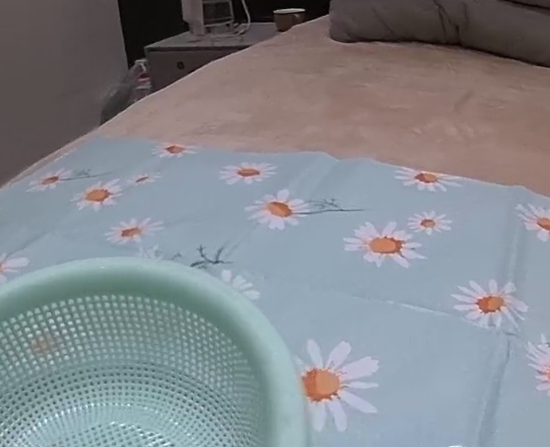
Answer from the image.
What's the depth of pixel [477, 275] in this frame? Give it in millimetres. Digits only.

361

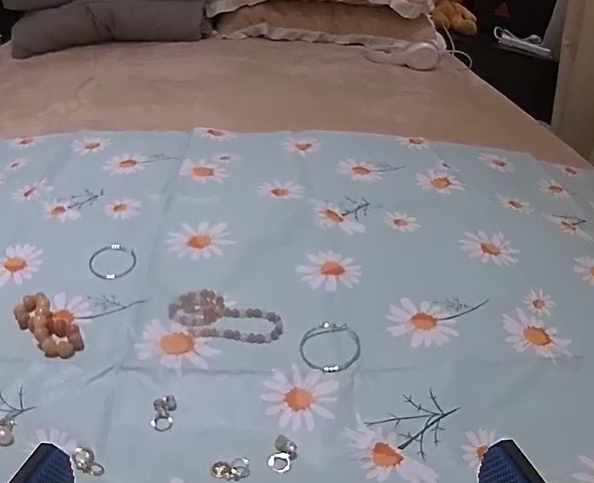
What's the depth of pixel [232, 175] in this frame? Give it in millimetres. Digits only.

613

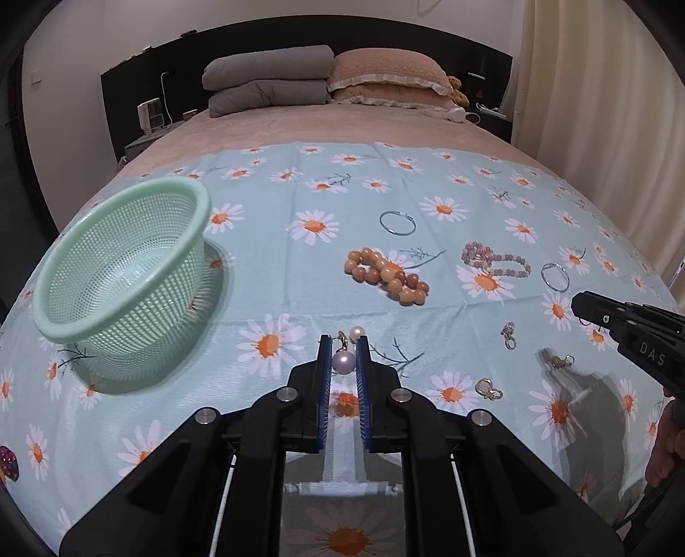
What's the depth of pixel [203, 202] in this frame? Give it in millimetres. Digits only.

189

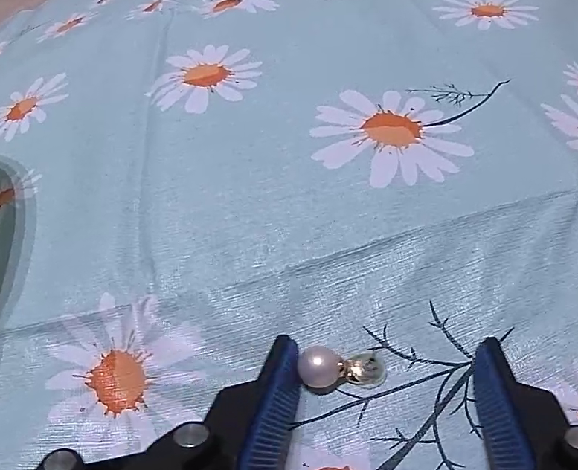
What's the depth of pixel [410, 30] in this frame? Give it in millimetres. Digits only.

237

